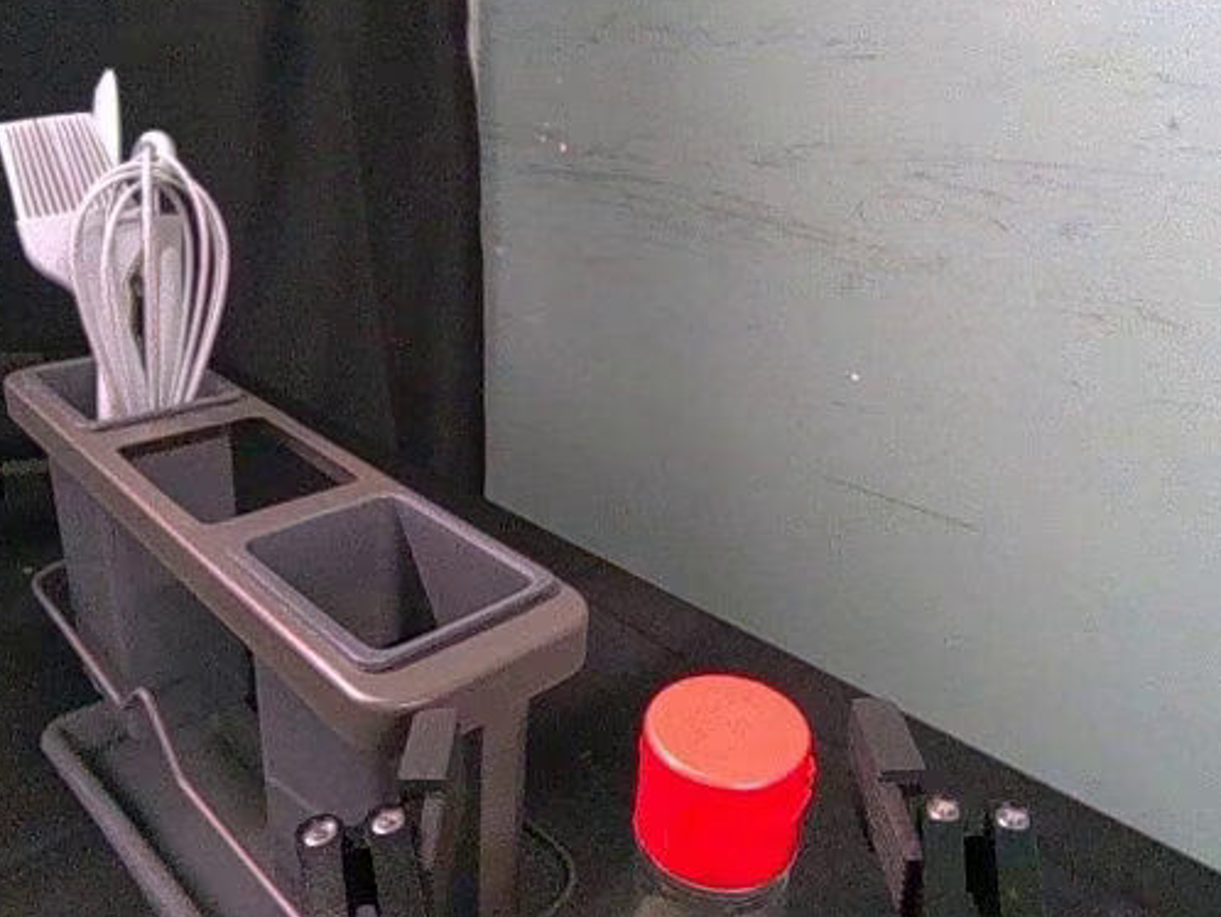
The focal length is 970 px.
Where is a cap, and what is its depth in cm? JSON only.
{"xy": [726, 783], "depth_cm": 15.3}
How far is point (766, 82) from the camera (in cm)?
73.8
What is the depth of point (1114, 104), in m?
0.583
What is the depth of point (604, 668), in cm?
45.0
